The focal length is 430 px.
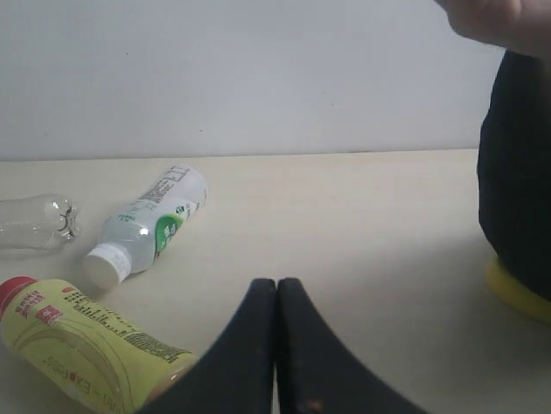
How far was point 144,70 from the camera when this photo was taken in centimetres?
63.8

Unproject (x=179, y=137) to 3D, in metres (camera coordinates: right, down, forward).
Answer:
(-0.157, -0.113, 0.698)

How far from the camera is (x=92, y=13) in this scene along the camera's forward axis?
1.952ft

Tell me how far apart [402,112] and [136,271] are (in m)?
0.46

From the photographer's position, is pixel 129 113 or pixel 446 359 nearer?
pixel 446 359

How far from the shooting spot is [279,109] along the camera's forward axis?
0.67 meters

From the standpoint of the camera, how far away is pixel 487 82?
2.115ft

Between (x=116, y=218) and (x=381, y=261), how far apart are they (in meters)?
0.28

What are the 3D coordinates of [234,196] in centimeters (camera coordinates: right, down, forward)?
(-5.7, -1.4, 58.8)

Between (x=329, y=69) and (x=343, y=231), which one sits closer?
(x=343, y=231)

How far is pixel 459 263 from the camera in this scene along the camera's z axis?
0.46m

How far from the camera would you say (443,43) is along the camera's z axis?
2.008ft

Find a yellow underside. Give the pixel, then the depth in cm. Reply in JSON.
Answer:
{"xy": [521, 295], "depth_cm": 38.8}

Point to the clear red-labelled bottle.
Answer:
[36,222]

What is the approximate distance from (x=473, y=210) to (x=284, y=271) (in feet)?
0.87

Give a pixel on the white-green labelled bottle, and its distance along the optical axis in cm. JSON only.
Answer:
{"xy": [149, 224], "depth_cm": 43.8}

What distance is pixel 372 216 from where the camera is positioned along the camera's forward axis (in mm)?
537

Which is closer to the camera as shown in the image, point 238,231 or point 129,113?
point 238,231

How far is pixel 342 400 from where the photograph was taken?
6.5 centimetres

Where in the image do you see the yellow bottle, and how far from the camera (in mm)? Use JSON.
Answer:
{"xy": [74, 351], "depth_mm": 296}

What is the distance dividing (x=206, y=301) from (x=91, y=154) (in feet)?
1.40
